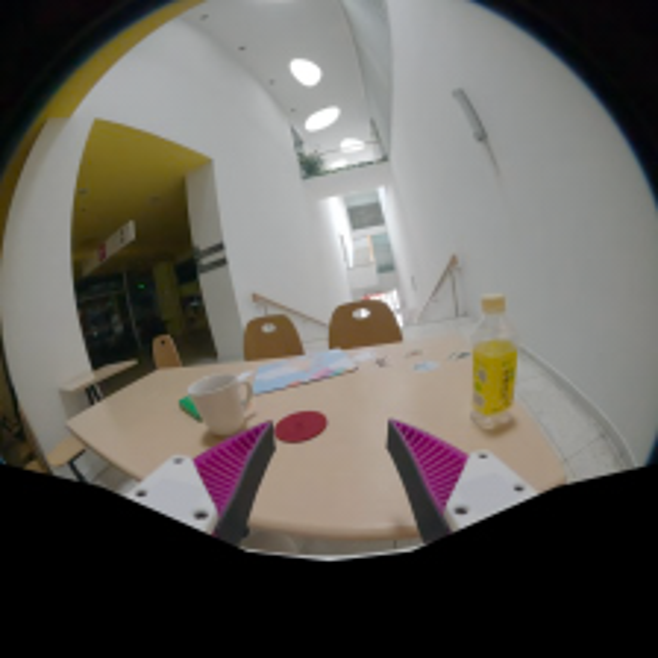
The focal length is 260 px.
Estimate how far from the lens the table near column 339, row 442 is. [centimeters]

Approximately 34.1 centimeters

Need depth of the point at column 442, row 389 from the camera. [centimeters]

Approximately 41.5 centimeters

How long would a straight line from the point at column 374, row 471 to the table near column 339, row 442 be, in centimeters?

Approximately 8.5 centimeters

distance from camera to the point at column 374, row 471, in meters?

Approximately 0.265 meters

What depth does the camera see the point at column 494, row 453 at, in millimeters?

Approximately 224 millimeters

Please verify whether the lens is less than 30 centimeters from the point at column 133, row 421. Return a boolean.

False

